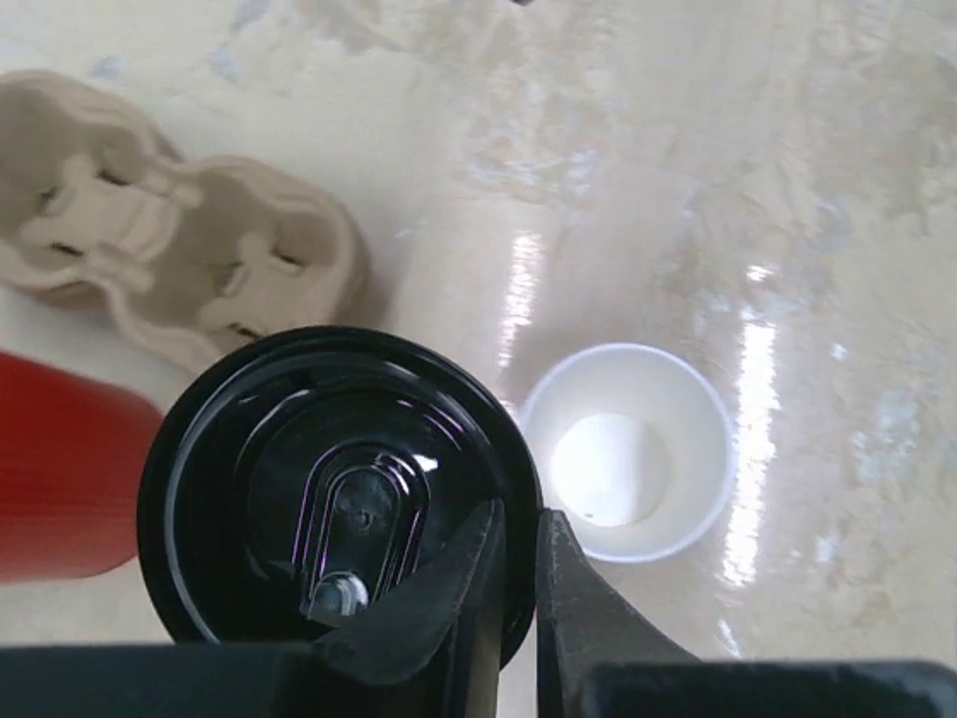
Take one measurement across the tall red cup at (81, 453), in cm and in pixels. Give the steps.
Physical size: about 9.9 cm
Endpoints: (81, 376), (81, 576)
Size in pixels = 576 - 376 = 200 px
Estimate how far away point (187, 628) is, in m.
0.151
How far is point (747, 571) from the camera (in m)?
0.348
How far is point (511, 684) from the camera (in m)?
0.339
